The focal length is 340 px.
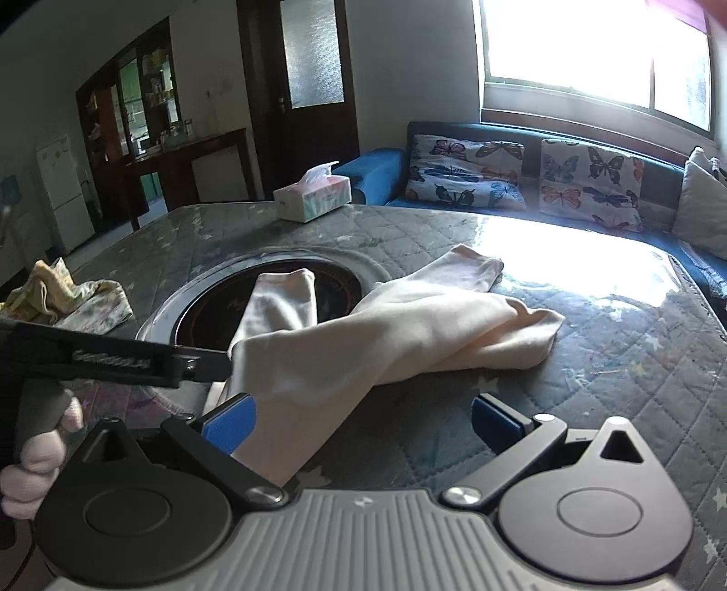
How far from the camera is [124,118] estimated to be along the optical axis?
285.2 centimetres

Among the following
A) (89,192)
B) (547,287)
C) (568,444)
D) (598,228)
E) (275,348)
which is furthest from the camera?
(89,192)

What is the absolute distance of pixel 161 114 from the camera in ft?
8.231

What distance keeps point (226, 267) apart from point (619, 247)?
64.6 centimetres

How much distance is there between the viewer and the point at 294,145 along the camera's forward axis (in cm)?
238.1

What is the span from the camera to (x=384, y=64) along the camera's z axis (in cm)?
165.2

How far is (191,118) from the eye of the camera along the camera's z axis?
2290 mm

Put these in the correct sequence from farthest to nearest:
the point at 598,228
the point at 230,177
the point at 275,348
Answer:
the point at 230,177, the point at 598,228, the point at 275,348

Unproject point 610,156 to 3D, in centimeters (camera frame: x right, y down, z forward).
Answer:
(131.6, -84.3, 129.1)

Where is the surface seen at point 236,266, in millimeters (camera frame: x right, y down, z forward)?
(-192, -72, 478)

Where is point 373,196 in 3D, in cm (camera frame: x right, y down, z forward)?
(4.2, -51.4, 140.7)

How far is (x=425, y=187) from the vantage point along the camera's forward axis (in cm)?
156.6

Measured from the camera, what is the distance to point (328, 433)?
17.9 cm

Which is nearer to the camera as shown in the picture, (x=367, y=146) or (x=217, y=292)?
(x=217, y=292)

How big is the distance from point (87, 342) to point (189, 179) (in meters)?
3.182

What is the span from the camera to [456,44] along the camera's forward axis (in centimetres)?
143.2

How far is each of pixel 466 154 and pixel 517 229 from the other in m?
1.343

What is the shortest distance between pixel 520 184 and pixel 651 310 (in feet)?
4.997

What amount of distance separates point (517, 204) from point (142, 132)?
438.5cm

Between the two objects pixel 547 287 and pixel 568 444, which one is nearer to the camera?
pixel 568 444

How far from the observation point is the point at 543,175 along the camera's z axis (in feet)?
4.953

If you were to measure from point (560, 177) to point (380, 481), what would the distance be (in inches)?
71.66
